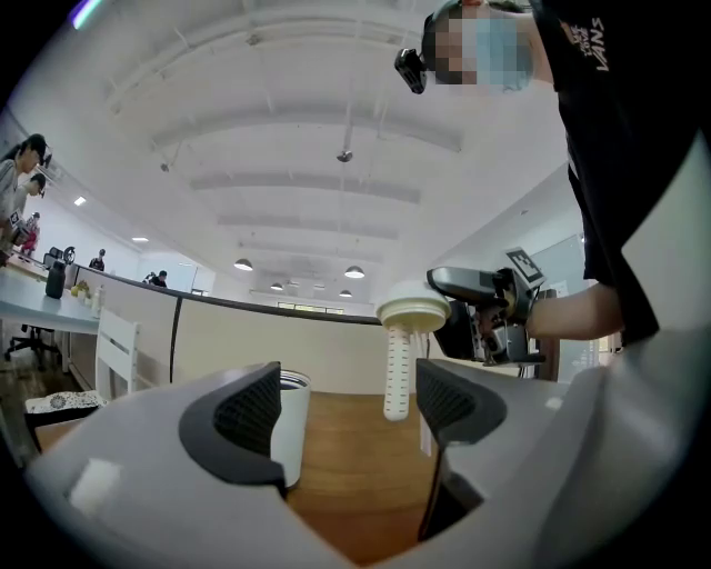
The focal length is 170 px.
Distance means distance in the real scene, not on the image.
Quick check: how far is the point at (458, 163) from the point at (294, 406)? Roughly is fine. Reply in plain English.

Straight-line distance, the point at (458, 163) to the point at (294, 406): 11 feet.

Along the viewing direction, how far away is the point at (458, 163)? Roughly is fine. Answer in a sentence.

From where the picture was taken, the point at (458, 163) is about 7 feet away.

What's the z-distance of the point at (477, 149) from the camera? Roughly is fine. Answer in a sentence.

The z-distance from the camera to the point at (477, 149) is 5 feet.

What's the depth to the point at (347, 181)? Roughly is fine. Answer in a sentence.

In this image, the depth of the point at (347, 181) is roughly 10 feet.

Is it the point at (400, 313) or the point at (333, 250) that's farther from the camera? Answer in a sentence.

Of the point at (400, 313) and the point at (333, 250), the more remote from the camera is the point at (333, 250).

